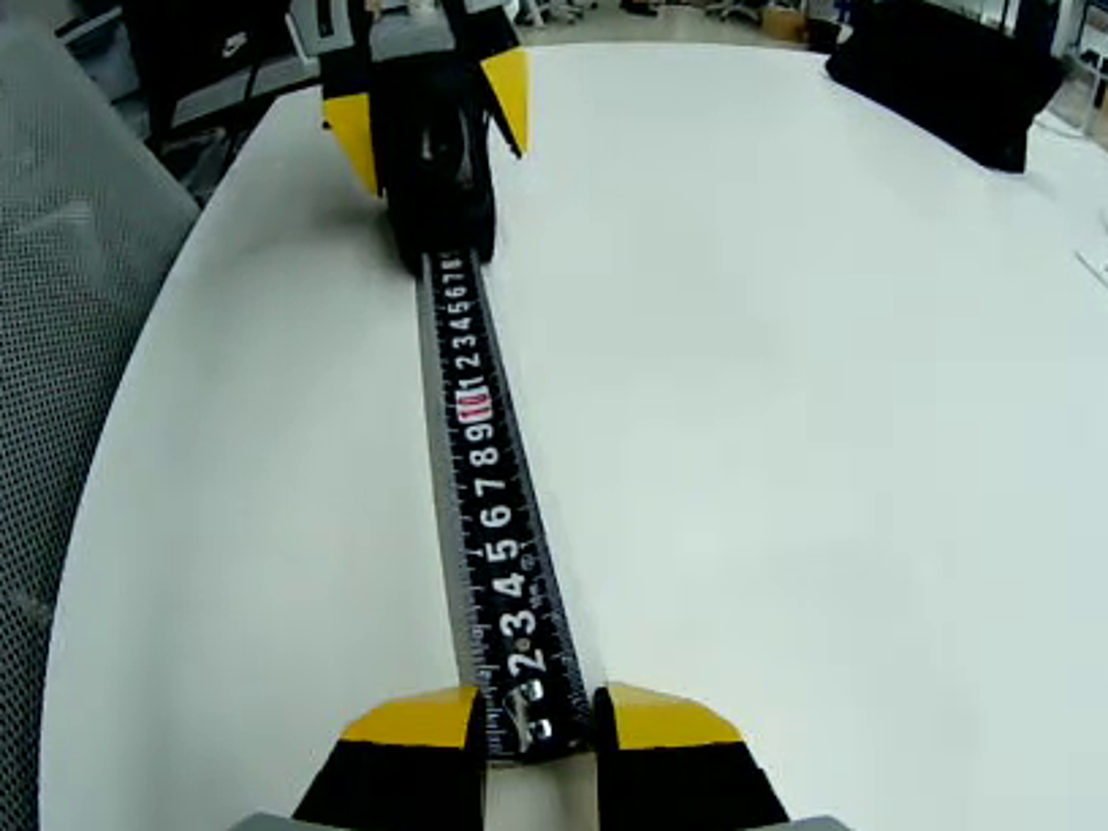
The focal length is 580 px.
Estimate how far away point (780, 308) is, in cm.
21.6
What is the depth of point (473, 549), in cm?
14.2
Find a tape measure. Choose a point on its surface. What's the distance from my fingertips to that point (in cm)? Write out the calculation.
Where the fingertips would meet: pixel (541, 683), depth: about 12.5 cm
Tape measure: pixel (506, 596), depth: about 13.3 cm
Ahead = object depth - fingertip depth = 13.3 - 12.5 = 0.8 cm
Right of the fingertips: about -0.8 cm
Down from the fingertips: about -2.0 cm
Total distance = sqrt(ahead^2 + right^2 + down^2) = sqrt(0.8^2 + (-0.8)^2 + (-2.0)^2) = 2.3 cm
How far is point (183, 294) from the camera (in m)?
0.25
